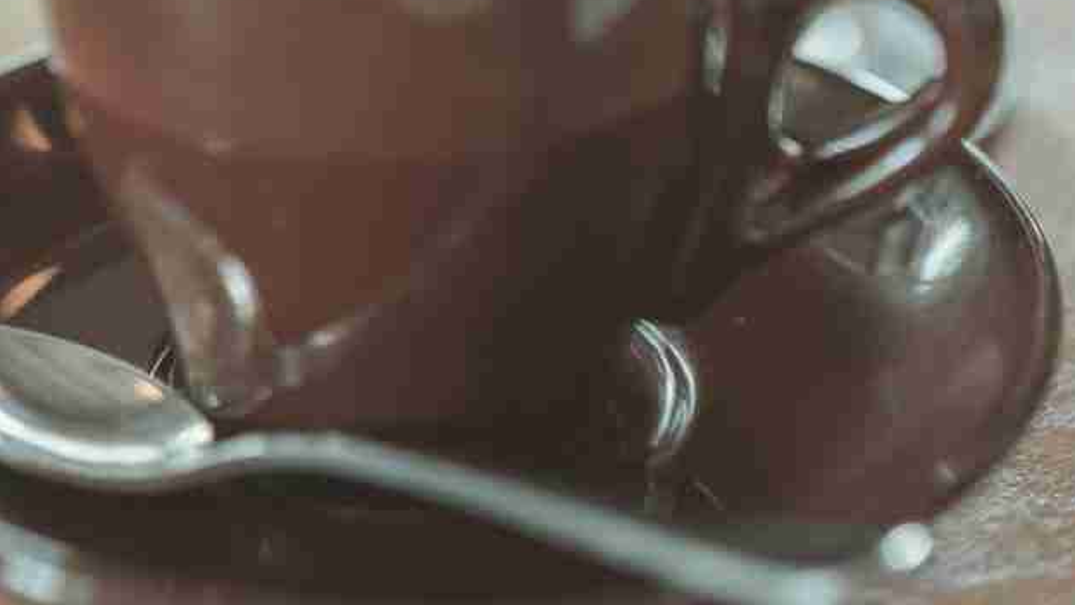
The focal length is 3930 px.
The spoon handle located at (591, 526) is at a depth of 386mm.
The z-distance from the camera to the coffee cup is 406mm.
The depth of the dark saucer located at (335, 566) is 414mm.
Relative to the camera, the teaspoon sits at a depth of 430mm.
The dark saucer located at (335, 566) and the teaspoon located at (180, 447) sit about 25mm from each other.
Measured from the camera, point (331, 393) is 435mm away.
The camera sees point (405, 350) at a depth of 430mm.
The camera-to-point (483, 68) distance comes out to 409mm.
